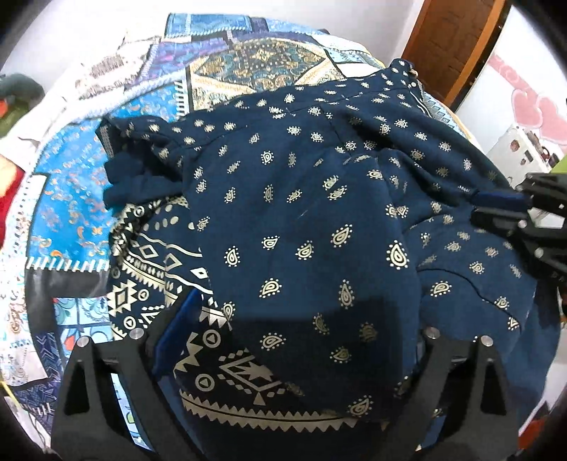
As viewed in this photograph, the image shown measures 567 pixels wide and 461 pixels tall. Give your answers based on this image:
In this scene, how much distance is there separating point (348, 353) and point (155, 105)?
361mm

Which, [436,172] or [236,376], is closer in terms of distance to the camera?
[236,376]

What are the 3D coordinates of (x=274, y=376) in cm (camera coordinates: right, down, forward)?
(-0.5, 8.2, 10.1)

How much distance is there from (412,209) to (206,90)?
0.979 ft

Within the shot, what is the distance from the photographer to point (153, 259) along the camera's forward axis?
17.6cm

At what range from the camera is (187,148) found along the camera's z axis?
0.558 feet

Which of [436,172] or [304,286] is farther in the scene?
[436,172]

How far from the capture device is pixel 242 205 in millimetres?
139

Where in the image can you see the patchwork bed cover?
[67,205]

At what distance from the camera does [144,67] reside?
0.300 metres

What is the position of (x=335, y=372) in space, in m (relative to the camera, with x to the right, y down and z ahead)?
(0.024, 0.068, 0.084)

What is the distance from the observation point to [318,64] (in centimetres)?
27.7

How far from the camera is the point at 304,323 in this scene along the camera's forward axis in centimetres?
9.5

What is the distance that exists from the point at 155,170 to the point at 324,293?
19.8 cm

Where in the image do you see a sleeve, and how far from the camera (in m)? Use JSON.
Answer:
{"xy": [130, 170], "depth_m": 0.192}

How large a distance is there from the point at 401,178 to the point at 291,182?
81mm

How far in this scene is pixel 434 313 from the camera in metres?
0.086

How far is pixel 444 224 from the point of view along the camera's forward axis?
0.123 meters

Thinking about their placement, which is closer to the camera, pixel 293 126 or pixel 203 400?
pixel 203 400
